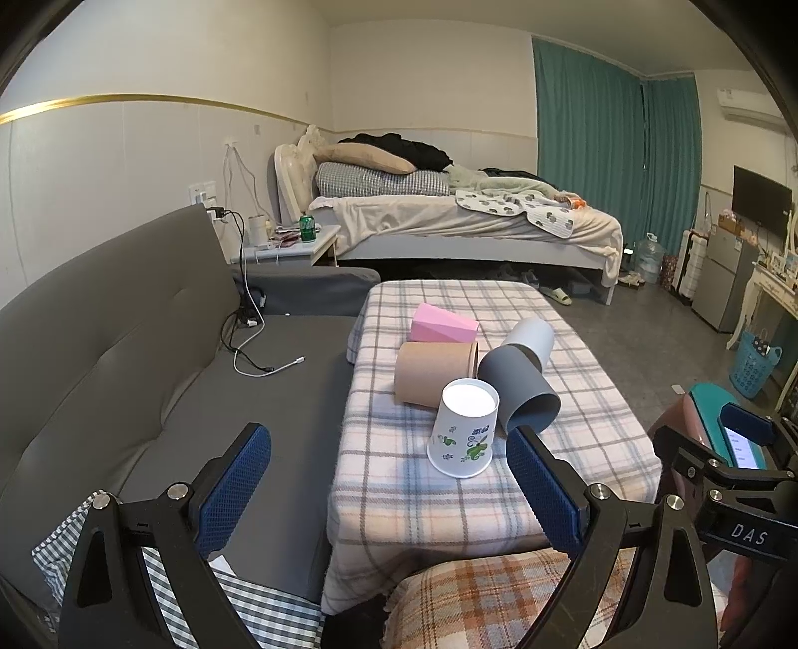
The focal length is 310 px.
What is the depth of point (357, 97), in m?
2.32
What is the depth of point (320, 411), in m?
0.66
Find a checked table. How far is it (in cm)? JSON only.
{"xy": [449, 499], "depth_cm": 26.3}
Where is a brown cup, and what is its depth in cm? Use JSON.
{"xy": [434, 372], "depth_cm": 32.7}
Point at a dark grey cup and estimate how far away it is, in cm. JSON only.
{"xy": [521, 395], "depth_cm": 29.3}
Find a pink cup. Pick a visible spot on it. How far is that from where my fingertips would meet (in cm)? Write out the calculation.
Where the fingertips would meet: pixel (386, 422), depth ≈ 13.1 cm
Pink cup: pixel (442, 325), depth ≈ 44.9 cm
Ahead = object depth - fingertip depth = 44.9 - 13.1 = 31.8 cm
Right of the fingertips ≈ 8.1 cm
Down from the fingertips ≈ -6.0 cm
Total distance = √(ahead² + right² + down²) = √(31.8² + 8.1² + (-6.0)²) = 33.4 cm
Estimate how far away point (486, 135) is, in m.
2.44
